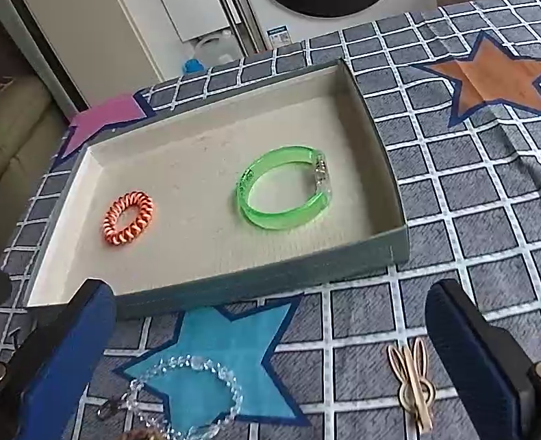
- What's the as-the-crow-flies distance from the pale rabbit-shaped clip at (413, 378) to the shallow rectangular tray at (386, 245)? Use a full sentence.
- The segment joining the pale rabbit-shaped clip at (413, 378) and the shallow rectangular tray at (386, 245) has a length of 7.9 cm.
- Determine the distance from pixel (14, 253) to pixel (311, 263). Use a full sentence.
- The straight-line distance between pixel (14, 253) and pixel (311, 263) is 34.6 cm.
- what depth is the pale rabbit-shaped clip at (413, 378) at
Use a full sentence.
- The distance between the lens and the pale rabbit-shaped clip at (413, 378) is 20.6 cm.
